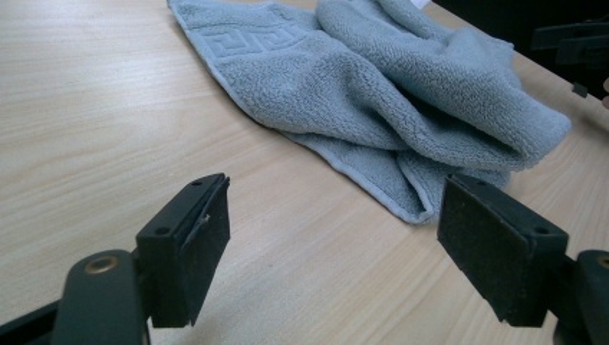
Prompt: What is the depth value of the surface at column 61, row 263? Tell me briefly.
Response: About 0.126 m from the camera.

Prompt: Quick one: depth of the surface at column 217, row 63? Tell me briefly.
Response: About 0.230 m from the camera.

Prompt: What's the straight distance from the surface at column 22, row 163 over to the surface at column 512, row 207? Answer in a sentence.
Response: They're about 0.201 m apart.

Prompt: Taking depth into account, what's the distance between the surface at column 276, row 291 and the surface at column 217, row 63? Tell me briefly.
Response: Just about 0.168 m.

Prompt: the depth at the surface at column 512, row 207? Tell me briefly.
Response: 0.077 m from the camera.

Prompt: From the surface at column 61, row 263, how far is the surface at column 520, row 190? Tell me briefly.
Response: About 0.303 m.

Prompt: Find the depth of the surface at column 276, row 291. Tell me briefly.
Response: Roughly 0.143 m.

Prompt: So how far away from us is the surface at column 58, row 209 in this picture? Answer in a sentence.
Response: The camera is 0.140 m from the surface at column 58, row 209.

